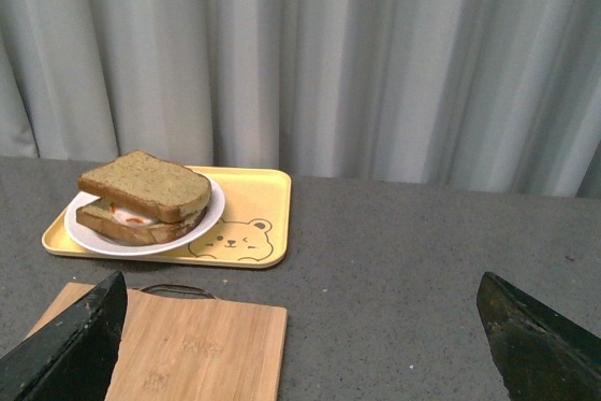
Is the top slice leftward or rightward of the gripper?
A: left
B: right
A: left
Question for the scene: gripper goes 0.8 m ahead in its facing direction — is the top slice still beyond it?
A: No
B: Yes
A: No
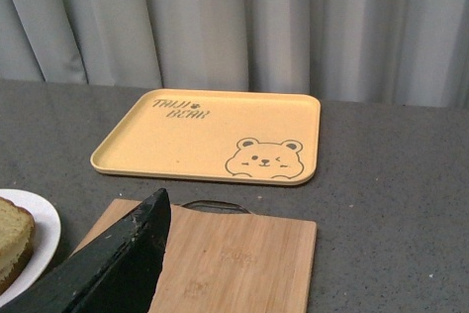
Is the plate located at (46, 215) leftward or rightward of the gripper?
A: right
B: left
B: left
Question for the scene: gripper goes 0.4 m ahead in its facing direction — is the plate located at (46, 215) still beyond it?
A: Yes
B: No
B: No
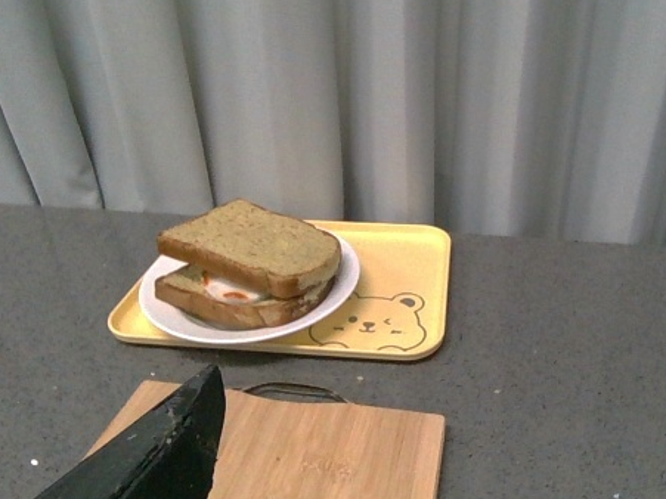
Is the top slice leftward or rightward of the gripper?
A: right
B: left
B: left
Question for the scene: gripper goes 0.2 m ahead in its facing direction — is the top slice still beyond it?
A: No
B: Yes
B: Yes
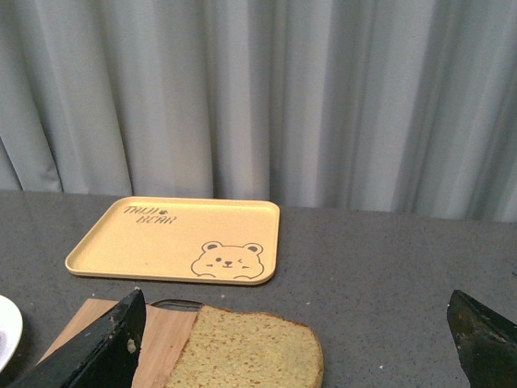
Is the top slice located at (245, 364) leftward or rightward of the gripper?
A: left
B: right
A: left
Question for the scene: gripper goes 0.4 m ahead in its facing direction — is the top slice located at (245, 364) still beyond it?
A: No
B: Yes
A: No
